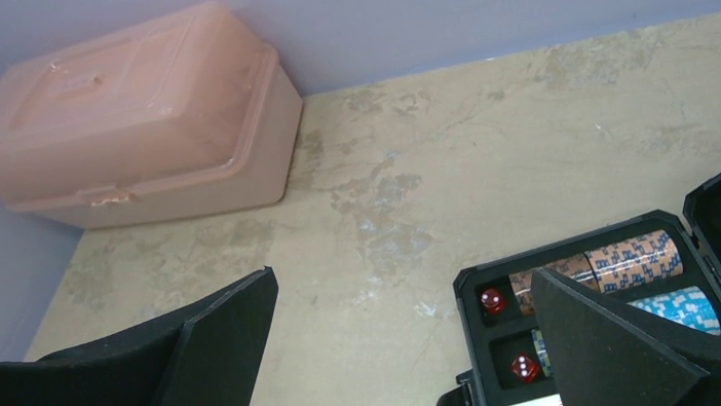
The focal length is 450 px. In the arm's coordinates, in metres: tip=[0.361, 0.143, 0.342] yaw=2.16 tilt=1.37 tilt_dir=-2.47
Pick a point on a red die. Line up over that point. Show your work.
Red die: pixel (491, 298)
Where the gripper would land: (537, 402)
Offset right in the image ~ -0.021 m
Offset up in the image ~ 0.082 m
Image right, in the arm's axes = (cos(yaw), sin(yaw)) = (cos(2.16), sin(2.16)) = (-0.556, 0.831)
Image up, in the arm's axes = (-sin(yaw), cos(yaw)) = (-0.831, -0.556)
Move = offset right * image right + offset up * image up = -0.021 * (-0.556, 0.831) + 0.082 * (-0.831, -0.556) = (-0.056, -0.063) m
New position = tip + move = (0.361, 0.143) + (-0.056, -0.063) = (0.305, 0.080) m
Distance to move = sqrt((-0.056)**2 + (-0.063)**2) = 0.084 m
Lined up before moving (within 0.02 m)? 0.084 >= 0.02, so no
